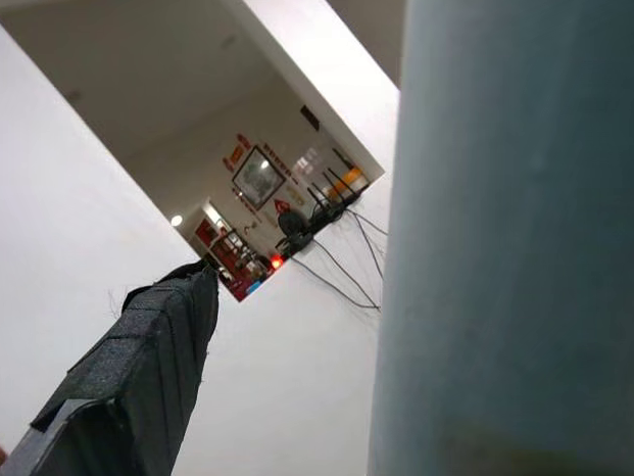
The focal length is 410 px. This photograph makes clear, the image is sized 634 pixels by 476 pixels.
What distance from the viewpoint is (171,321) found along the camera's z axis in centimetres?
8.0

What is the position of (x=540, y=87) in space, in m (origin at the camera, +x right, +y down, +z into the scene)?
(0.044, -0.030, 0.081)

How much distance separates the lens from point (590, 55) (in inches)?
3.00

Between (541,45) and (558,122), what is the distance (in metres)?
0.02

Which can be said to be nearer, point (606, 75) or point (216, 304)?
point (606, 75)

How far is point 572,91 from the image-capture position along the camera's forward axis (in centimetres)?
7.8

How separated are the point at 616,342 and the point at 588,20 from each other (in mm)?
62

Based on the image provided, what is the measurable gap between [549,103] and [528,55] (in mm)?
11

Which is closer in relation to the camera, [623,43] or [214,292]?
[623,43]

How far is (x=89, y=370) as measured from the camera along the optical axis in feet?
0.22

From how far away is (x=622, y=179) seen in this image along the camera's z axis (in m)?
0.07

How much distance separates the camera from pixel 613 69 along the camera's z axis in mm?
75

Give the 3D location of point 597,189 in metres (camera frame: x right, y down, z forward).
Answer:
(0.053, -0.009, 0.078)

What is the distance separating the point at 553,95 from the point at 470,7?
2.9 centimetres

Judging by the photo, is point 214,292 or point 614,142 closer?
point 614,142

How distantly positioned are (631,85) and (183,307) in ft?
0.31

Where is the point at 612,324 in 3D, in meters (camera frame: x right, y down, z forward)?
(0.059, 0.017, 0.082)

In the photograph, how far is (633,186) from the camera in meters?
0.07

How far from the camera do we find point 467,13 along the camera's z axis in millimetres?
93

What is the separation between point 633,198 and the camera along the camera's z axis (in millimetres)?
75

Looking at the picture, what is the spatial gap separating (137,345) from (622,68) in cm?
9.9
